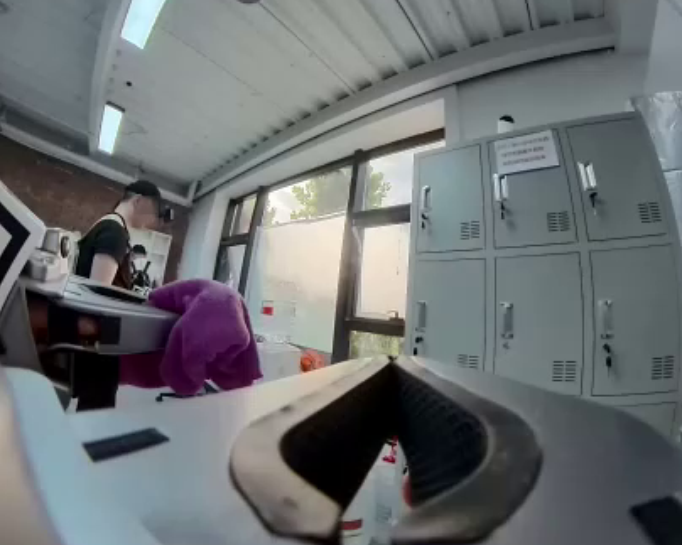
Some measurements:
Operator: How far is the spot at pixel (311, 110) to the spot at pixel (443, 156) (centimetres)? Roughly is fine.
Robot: Just about 165 centimetres.
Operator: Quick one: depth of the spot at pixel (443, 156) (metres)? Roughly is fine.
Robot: Roughly 0.87 metres from the viewpoint.
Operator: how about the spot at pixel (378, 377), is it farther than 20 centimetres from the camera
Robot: Nope.
